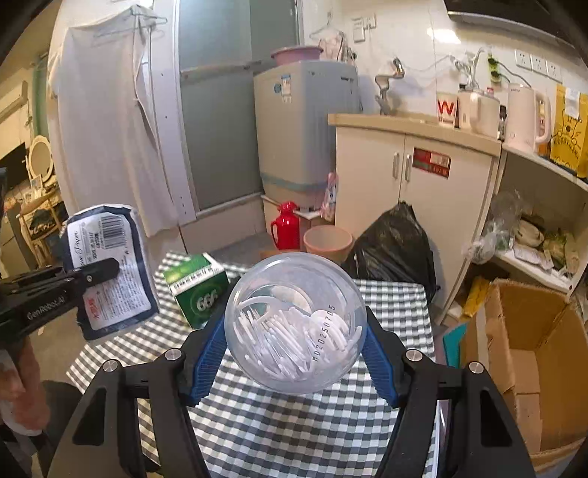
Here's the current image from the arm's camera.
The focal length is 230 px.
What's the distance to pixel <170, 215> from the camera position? Close to 116.5 cm.
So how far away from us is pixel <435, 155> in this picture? Depth: 64.9 cm.
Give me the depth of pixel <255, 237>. I'd estimate 160.6 cm.
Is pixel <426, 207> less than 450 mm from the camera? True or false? false
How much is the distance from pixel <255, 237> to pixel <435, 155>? Looks like 124.9 cm.
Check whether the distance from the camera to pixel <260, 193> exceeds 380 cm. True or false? false
